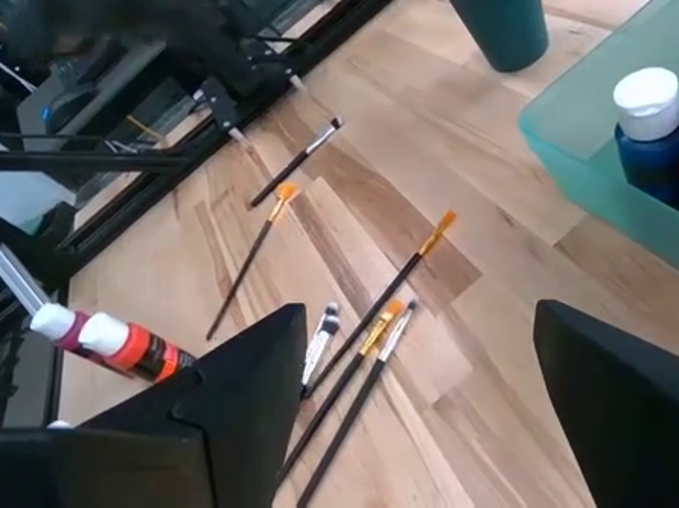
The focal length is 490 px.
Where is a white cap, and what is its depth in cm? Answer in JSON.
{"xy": [649, 88], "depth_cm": 21.8}
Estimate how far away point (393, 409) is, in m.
0.305
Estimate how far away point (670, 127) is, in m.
0.217
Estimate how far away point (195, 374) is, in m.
0.070
